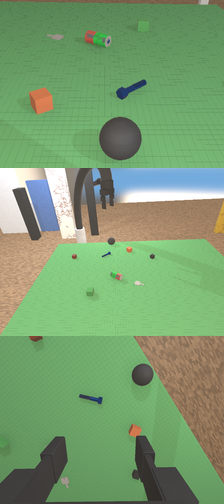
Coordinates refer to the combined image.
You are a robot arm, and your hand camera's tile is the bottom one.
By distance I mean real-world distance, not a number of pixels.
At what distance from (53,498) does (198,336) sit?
142.0 cm

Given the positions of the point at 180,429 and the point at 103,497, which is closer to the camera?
the point at 180,429

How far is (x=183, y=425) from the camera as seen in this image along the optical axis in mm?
455

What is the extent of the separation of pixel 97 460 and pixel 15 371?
37.1cm

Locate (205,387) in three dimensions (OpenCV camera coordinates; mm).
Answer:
(800, -277, 1231)

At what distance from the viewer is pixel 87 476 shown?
1.713 ft

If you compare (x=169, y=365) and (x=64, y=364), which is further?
(x=169, y=365)

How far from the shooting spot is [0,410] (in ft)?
1.477

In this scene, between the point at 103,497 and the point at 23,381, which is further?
the point at 103,497

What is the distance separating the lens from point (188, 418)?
131.9cm

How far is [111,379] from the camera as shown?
0.416m

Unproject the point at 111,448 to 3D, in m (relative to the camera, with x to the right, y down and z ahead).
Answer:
(-0.003, 0.095, 0.485)

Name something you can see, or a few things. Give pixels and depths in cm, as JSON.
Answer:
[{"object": "block", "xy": [135, 430], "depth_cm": 43.3}, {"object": "ball", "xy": [142, 374], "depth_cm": 35.6}, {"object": "key", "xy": [65, 481], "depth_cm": 52.6}, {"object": "bolt", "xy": [92, 398], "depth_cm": 41.9}, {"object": "cube", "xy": [135, 474], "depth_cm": 49.0}]

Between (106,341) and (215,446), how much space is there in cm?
151.5

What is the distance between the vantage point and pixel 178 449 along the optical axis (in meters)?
0.482

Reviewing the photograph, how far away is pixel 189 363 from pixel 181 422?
0.954m

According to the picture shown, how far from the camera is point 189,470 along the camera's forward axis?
0.506 meters

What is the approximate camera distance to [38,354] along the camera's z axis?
0.399 metres
